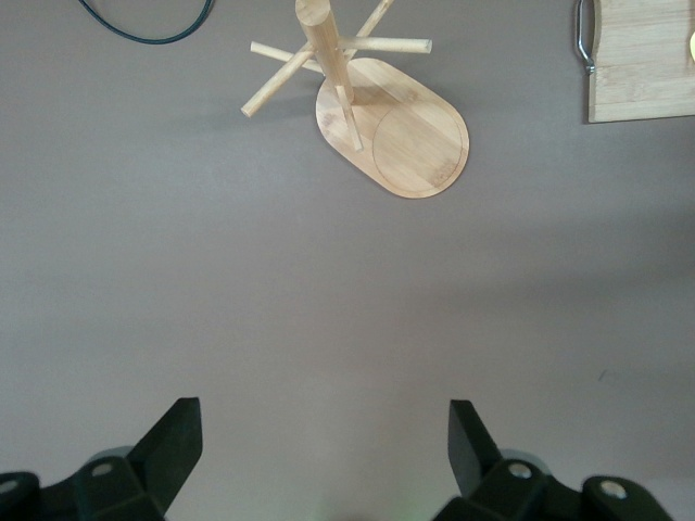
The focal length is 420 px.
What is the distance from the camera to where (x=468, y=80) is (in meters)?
0.56

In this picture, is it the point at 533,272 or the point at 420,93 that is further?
the point at 533,272

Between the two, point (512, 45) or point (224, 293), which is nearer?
point (512, 45)

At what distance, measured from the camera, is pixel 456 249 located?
595 millimetres

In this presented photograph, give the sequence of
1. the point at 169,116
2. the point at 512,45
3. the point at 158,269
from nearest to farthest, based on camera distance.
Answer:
the point at 512,45, the point at 169,116, the point at 158,269

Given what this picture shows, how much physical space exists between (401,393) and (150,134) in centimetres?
52.6

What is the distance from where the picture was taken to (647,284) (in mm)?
588

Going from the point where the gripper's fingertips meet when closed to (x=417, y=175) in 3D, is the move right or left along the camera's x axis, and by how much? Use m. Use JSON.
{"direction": "right", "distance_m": 0.101}

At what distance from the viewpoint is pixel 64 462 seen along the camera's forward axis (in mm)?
692

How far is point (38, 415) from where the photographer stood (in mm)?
678

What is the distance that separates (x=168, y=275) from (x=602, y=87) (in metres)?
0.65

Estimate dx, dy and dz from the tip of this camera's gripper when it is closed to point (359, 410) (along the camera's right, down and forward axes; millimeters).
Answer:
(24, 161, 481)

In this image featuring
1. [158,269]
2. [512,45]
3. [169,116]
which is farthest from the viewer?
[158,269]

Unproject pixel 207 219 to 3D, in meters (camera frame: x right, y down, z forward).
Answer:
(-0.207, -0.066, 0.608)

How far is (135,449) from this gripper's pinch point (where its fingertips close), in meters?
0.07

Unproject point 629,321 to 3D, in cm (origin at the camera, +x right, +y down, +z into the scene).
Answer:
(39.9, 8.1, 59.8)

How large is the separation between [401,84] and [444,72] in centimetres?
6.1

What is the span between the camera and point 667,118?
548mm

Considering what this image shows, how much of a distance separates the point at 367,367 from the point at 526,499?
0.55 metres

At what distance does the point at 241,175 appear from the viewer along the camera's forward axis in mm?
595

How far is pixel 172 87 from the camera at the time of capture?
22.83 inches

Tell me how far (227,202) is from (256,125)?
11.6cm

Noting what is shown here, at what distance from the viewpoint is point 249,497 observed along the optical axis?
2.242 ft

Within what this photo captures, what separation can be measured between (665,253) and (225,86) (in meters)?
0.65

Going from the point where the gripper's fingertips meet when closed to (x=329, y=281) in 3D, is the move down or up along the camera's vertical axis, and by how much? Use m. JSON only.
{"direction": "up", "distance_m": 0.038}

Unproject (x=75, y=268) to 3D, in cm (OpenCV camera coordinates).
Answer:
(-41.7, 0.5, 63.2)

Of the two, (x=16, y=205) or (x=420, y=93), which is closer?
(x=420, y=93)
